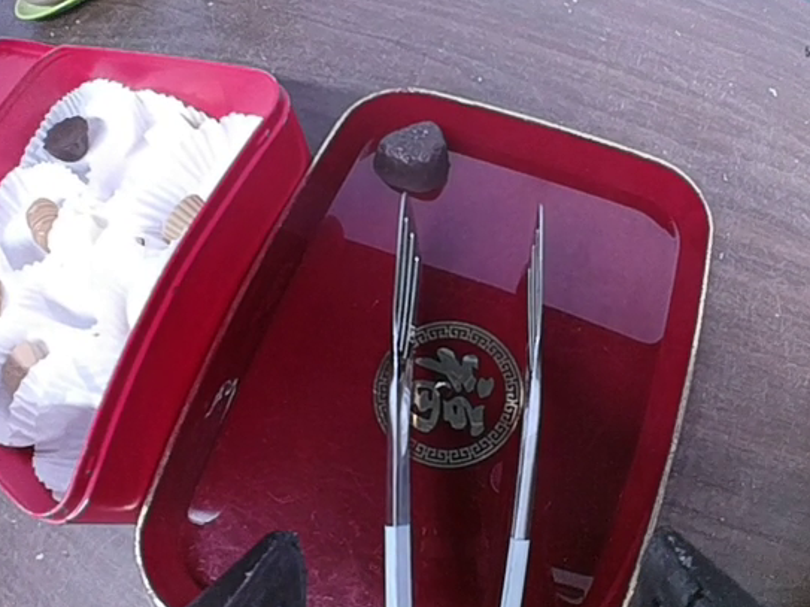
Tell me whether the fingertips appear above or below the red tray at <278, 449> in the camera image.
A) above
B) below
B
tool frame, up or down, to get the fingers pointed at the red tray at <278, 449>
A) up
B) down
B
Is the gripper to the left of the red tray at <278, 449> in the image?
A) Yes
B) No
B
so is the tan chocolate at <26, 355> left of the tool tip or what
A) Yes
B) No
A
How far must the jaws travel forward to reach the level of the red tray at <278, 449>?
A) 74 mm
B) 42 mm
A
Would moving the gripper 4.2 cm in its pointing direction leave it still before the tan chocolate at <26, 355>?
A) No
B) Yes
B
